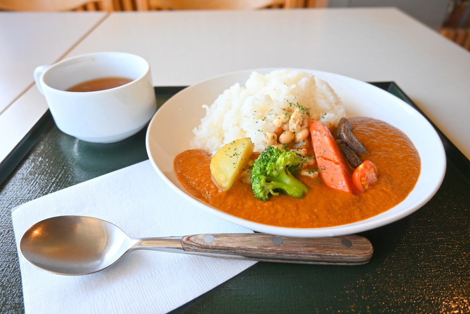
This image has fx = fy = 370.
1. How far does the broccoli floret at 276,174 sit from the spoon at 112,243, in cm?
~11.4 cm
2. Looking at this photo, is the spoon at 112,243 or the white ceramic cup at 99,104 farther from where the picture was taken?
The white ceramic cup
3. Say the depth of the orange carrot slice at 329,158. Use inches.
~10.7 in
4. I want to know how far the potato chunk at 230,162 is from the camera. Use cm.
~26.2 cm
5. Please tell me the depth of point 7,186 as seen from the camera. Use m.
~0.274 m
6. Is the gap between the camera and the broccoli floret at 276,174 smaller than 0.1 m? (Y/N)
N
